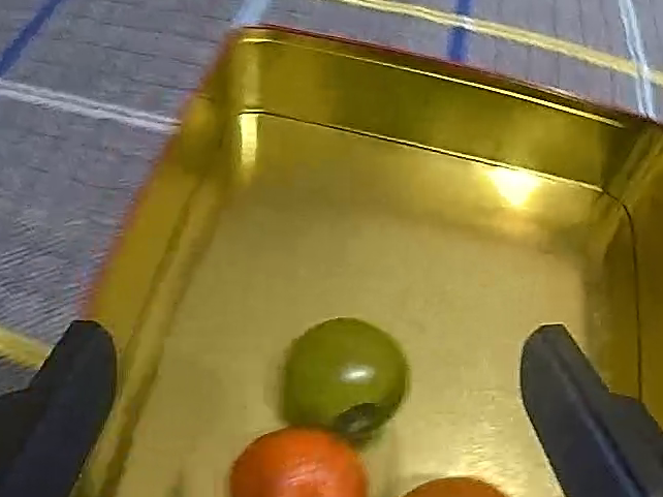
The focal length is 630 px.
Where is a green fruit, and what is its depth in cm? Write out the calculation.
Location: (344, 367)
Opposite edges: (286, 361), (405, 393)
Size in the image = √((405 - 286)² + (393 - 361)²) = 123 px
Physical size ≈ 3.4 cm
Depth = focal length × physical size / size in the image = 630 × 3.4 / 123 = 17.4 cm
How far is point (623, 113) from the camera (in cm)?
21.6
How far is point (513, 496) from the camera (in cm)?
17.2
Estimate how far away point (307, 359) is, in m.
0.168
